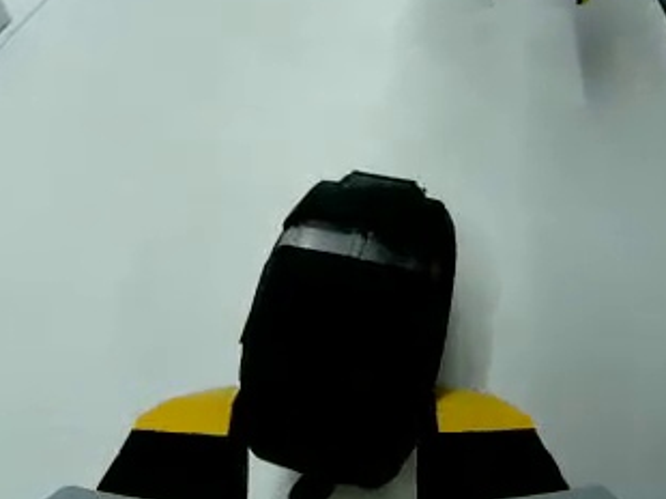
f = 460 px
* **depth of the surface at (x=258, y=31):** 273 millimetres
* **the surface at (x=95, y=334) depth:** 181 millimetres
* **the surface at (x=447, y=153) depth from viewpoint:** 214 millimetres
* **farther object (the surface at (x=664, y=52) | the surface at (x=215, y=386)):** the surface at (x=664, y=52)
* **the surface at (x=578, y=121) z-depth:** 219 millimetres
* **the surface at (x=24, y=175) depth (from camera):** 228 millimetres
